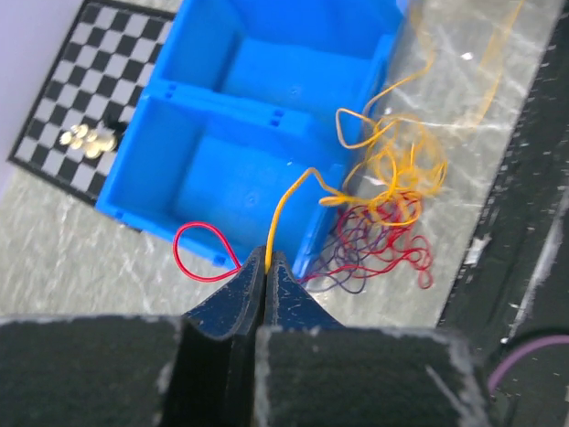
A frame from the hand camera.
How far away from the viewer does pixel 472,174 sit?
A) 85 centimetres B) 39 centimetres
Answer: B) 39 centimetres
Can you estimate how far pixel 473,322 is from pixel 112,203?
A) 41 centimetres B) 22 centimetres C) 76 centimetres D) 12 centimetres
Answer: A) 41 centimetres
the depth at pixel 270,219?
A) 83 centimetres B) 155 centimetres C) 289 centimetres D) 45 centimetres
Answer: D) 45 centimetres
how far away is pixel 529,342 from the camera in this shot
A) 72 centimetres B) 34 centimetres C) 154 centimetres
Answer: B) 34 centimetres
Report the depth value at pixel 112,203.
A) 40 centimetres B) 61 centimetres
Answer: A) 40 centimetres
depth from camera for pixel 396,28
A) 82 centimetres B) 56 centimetres C) 39 centimetres D) 120 centimetres
Answer: C) 39 centimetres
How far away from the viewer does pixel 434,147 sit?
A) 57 centimetres B) 40 centimetres
Answer: B) 40 centimetres
